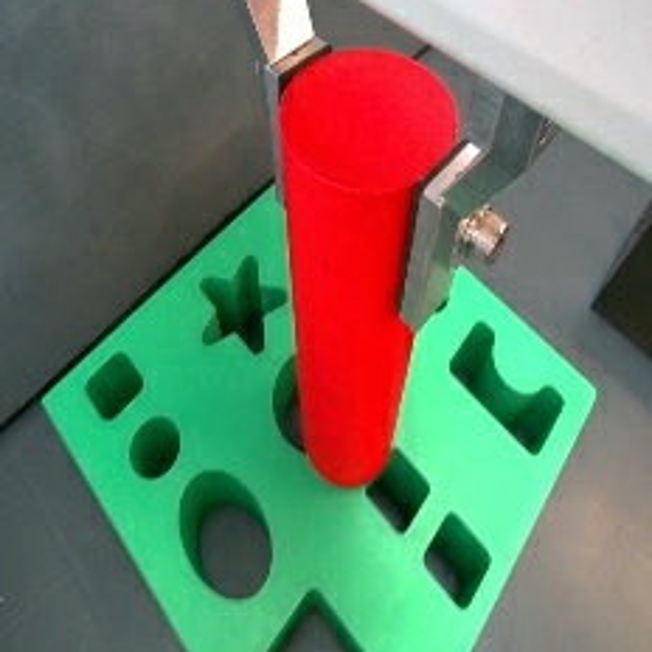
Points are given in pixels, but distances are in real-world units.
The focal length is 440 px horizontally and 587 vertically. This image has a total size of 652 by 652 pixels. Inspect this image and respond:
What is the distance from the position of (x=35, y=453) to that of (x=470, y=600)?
0.894ft

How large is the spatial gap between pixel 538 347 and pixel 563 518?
0.085 m

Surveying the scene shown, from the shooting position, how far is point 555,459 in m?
0.245

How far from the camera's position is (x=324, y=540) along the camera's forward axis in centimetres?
22.4

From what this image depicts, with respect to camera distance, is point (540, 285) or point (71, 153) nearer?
point (71, 153)

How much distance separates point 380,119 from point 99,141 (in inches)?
10.68

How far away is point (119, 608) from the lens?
250 millimetres

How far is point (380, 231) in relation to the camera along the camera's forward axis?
11.5 cm

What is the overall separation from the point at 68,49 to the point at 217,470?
0.234m

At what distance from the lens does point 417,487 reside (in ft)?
0.821

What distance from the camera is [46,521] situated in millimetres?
268

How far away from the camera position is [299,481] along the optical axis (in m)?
0.235

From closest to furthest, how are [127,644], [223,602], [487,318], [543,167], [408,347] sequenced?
1. [408,347]
2. [223,602]
3. [127,644]
4. [487,318]
5. [543,167]

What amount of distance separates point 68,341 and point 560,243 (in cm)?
40.3

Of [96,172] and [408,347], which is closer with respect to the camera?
[408,347]

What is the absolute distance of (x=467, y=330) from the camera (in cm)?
27.7

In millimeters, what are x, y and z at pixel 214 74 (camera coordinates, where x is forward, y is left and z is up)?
(359, 91, 155)

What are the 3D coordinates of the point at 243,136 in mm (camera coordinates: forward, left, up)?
(388, 73, 126)

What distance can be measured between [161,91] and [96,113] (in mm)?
49

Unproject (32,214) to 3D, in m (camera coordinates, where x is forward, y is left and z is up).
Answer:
(0.299, 0.201, 0.057)

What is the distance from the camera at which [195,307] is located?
10.89 inches

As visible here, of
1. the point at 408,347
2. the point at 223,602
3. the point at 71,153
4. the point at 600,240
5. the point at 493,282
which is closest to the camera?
the point at 408,347
